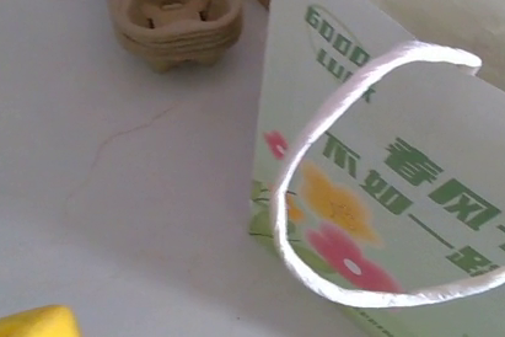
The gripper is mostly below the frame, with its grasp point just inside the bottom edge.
**Tool tip moves 0.41 inches along its heading. Still short of the white handle at pixel (348, 94) afterwards? Reply YES or NO.**
YES

**What is the distance that the fingertips are from the bag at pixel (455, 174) (inches)? Just the number.**
3.4

**Say whether I should move up or down, in my camera's view, to point at the white handle at pixel (348, 94).**
up

